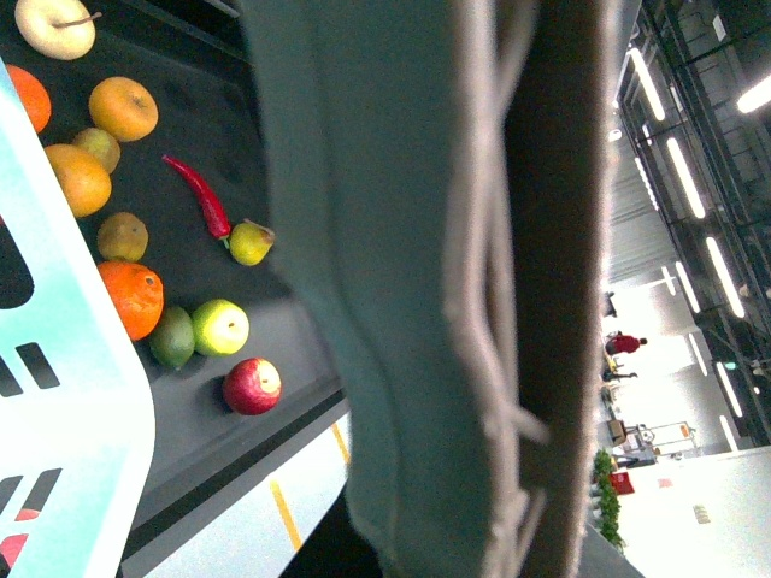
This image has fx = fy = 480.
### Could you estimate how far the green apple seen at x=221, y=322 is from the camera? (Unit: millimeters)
Somewhere near 644 millimeters.

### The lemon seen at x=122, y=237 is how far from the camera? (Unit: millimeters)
The camera is 576 millimeters from the lemon seen at x=122, y=237.

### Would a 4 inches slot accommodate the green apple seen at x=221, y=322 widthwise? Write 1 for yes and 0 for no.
1

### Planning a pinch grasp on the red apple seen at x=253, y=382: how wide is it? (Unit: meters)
That'd be about 0.080 meters.

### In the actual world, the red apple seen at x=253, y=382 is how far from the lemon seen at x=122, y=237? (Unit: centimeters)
My estimate is 24.9 centimeters.

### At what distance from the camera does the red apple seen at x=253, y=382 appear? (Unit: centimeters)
It's 66.4 centimeters away.

